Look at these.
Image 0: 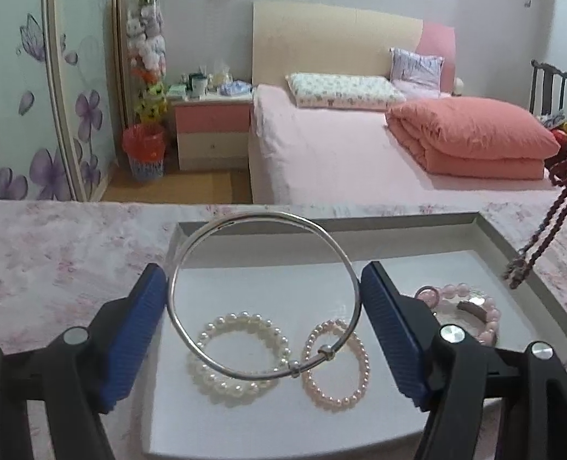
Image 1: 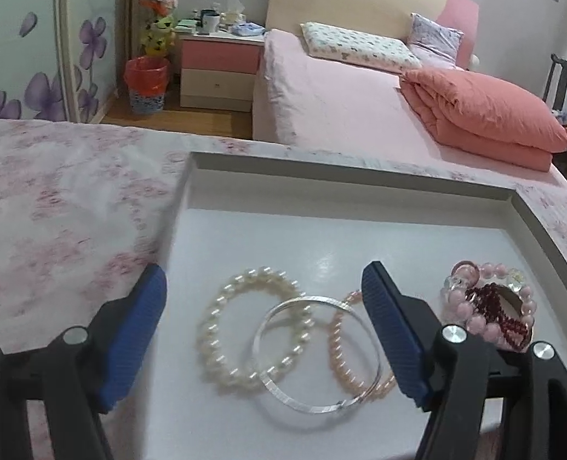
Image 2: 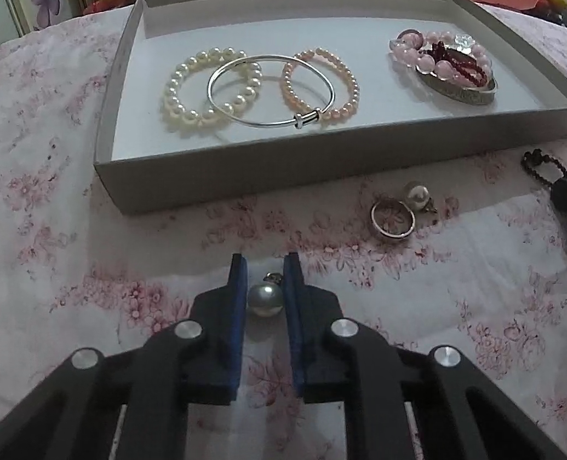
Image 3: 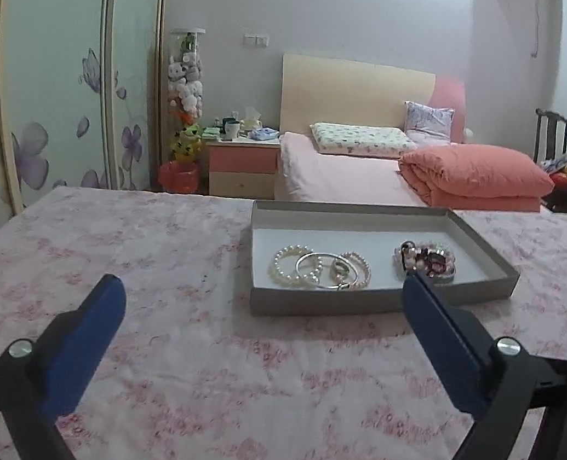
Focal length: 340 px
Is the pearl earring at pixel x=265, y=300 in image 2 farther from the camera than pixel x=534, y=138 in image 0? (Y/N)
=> N
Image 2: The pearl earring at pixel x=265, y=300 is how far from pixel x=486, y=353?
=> 9.3 cm
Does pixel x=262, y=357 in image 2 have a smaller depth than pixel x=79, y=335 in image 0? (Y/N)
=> N
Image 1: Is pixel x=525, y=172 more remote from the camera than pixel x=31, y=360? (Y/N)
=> Y
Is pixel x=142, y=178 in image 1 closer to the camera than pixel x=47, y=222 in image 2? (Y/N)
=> N
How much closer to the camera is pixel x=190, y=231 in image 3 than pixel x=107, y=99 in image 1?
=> 118.6 cm
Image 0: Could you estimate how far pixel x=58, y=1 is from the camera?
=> 91.0 cm
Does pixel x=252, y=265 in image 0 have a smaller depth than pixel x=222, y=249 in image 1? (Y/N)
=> N
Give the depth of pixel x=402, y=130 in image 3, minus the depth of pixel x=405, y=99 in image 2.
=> 214.1 cm
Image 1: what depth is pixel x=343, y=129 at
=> 104.8 cm
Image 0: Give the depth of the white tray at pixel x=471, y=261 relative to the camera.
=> 31.9 cm
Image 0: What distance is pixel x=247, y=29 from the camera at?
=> 183.5 cm
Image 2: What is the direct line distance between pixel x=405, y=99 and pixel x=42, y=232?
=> 22.1 cm
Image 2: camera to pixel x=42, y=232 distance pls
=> 13.4 cm
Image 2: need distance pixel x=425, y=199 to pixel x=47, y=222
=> 18.1 cm
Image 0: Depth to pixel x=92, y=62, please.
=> 141.3 cm
